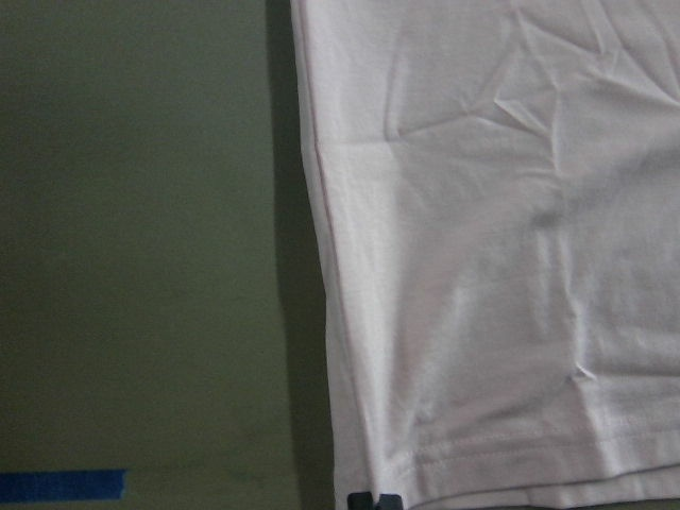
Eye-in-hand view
- What is the true 3D distance from the spot at x=98, y=285 to the spot at x=179, y=404?
[A] 9.9 cm
[B] 5.1 cm
- B
- Checking: how far is the spot at x=563, y=171 from the spot at x=525, y=105?
[A] 15.5 cm
[B] 9.0 cm
[C] 3.0 cm
[D] 5.2 cm
- C
- how far away is the spot at x=98, y=285 from the camera in this shot
[A] 8.6 cm
[B] 4.2 cm
[C] 17.4 cm
[D] 2.1 cm
- C
- Camera distance of the spot at x=170, y=347?
[A] 3.8 cm
[B] 8.2 cm
[C] 17.6 cm
- C
